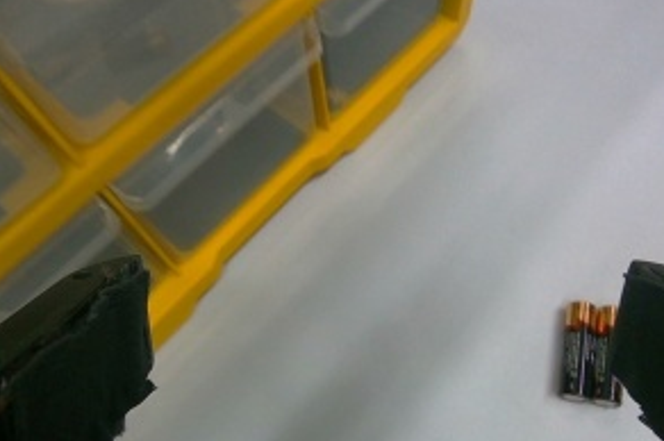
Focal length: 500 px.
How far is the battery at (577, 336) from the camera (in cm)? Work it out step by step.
Real span ≈ 4.8 cm
Endpoints: (576, 399), (578, 301)
Span in the image = √((578 - 576)² + (399 - 301)²) = 98 px
Distance = focal length × real span / span in the image = 500 × 4.8 / 98 = 24.5 cm
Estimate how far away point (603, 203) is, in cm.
28.6
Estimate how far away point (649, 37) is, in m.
0.34
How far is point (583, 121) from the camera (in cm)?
31.1
